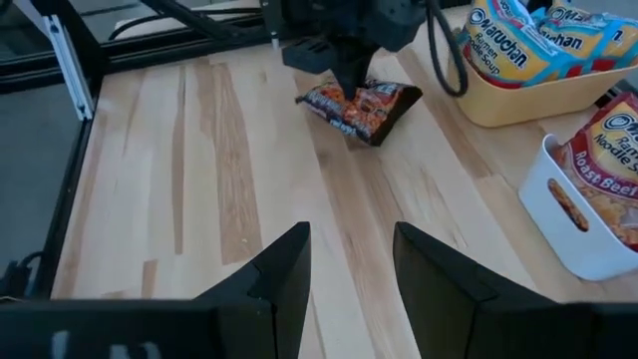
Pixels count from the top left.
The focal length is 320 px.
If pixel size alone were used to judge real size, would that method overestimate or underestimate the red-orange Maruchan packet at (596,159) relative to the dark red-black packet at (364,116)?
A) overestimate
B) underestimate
A)
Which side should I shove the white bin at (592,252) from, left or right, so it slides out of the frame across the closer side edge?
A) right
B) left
B)
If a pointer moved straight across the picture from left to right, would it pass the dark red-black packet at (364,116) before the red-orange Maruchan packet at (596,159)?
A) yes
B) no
A)
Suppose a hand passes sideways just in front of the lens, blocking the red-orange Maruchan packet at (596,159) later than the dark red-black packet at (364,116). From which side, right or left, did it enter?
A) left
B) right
A)
